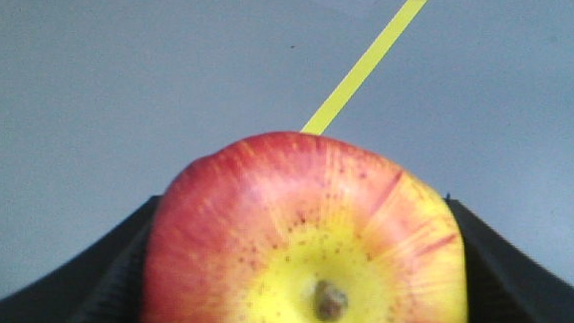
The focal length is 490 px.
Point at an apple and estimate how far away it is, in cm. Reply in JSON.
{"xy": [298, 249], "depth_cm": 9.1}
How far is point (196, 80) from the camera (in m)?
1.516
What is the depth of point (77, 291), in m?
0.078
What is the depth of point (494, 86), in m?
1.360
